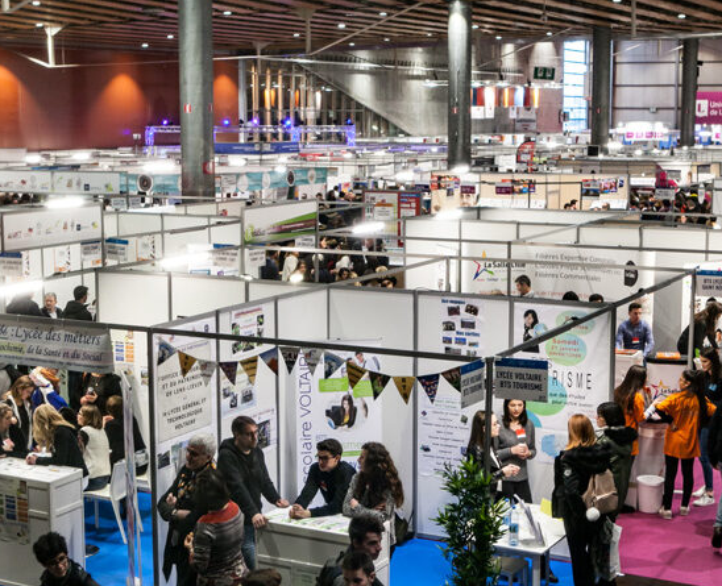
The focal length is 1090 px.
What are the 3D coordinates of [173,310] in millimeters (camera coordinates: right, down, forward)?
(-1782, 163, 10388)

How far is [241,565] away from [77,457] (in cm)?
185

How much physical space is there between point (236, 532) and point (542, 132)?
2035 inches

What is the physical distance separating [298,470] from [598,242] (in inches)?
327

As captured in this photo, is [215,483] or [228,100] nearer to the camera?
[215,483]

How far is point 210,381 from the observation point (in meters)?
7.01

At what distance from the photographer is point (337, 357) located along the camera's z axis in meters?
6.66

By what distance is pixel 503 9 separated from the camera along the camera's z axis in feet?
90.8

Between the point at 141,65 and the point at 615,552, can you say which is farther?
the point at 141,65

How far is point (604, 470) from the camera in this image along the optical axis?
23.2 ft

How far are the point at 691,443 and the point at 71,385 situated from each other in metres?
5.17

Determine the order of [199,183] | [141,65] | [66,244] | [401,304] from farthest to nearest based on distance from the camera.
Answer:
[141,65], [199,183], [66,244], [401,304]

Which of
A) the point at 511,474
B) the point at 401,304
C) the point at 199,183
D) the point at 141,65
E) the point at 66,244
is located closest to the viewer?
the point at 511,474

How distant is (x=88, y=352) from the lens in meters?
6.74

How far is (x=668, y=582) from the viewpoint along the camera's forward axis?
8.05 metres

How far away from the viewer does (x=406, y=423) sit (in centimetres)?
841

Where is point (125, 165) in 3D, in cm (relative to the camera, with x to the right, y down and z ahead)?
(-561, -305, 2617)

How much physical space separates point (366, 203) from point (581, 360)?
10392mm

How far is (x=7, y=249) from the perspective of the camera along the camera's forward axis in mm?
12750

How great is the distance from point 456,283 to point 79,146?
27239 mm

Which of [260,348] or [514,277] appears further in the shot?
[514,277]

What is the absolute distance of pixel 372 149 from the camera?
120 ft

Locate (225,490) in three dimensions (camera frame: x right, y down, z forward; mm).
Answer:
(-790, 1156, 6382)
